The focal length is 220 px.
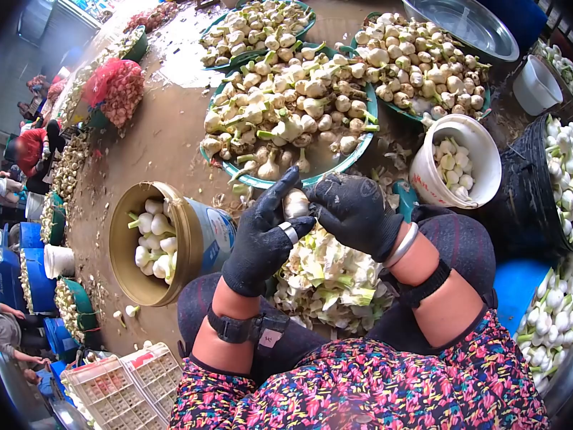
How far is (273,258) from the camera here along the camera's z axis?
0.24m

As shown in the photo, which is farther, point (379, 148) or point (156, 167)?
point (156, 167)

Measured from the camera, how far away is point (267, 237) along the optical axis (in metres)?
0.24

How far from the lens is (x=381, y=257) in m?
0.22

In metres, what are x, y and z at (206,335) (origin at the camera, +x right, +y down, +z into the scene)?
(-0.109, 0.165, 0.255)

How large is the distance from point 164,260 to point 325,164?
532 millimetres

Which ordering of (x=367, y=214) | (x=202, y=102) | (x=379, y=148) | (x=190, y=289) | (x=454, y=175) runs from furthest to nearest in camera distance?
(x=202, y=102) > (x=379, y=148) > (x=454, y=175) > (x=190, y=289) > (x=367, y=214)

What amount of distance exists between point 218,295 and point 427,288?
24.7 cm

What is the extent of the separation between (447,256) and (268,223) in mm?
245

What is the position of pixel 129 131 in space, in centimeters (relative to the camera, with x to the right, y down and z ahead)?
(-103.8, -54.5, 110.5)

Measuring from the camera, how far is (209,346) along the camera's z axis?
247 mm

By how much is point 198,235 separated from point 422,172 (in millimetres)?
624

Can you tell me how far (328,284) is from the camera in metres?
0.58

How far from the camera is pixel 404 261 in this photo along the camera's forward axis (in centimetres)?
21.0

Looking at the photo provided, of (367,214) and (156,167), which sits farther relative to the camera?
(156,167)

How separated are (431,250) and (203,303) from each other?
1.094 ft

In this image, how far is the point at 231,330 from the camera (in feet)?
0.80

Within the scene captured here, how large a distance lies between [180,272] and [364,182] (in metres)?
0.40

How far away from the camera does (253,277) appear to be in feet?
0.79

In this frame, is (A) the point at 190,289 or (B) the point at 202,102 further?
(B) the point at 202,102

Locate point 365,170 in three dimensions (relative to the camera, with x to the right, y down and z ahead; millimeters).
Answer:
(270, -153, 709)

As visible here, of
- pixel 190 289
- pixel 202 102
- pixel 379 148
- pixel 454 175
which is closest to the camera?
pixel 190 289

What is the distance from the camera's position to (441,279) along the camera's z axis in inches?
7.68
